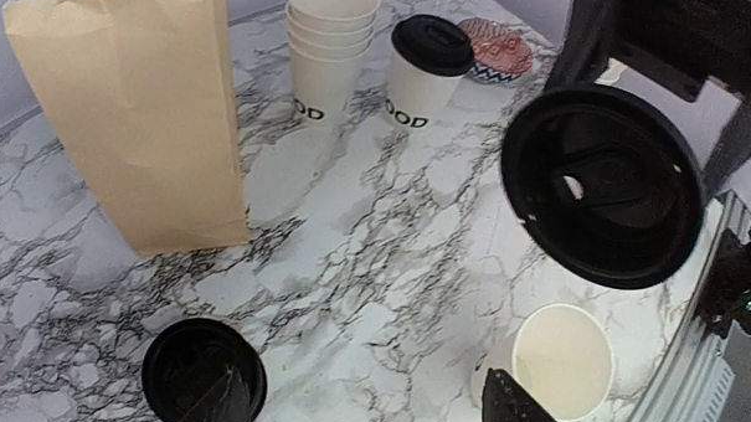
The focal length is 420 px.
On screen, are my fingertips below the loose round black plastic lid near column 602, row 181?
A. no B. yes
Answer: B
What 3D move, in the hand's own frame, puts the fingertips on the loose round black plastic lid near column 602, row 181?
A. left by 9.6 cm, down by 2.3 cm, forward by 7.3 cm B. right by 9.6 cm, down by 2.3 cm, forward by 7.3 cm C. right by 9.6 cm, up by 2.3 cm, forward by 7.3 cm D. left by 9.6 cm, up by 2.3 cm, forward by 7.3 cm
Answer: C
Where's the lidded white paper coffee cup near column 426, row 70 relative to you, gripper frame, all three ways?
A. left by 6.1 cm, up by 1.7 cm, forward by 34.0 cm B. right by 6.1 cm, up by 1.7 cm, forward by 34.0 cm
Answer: B
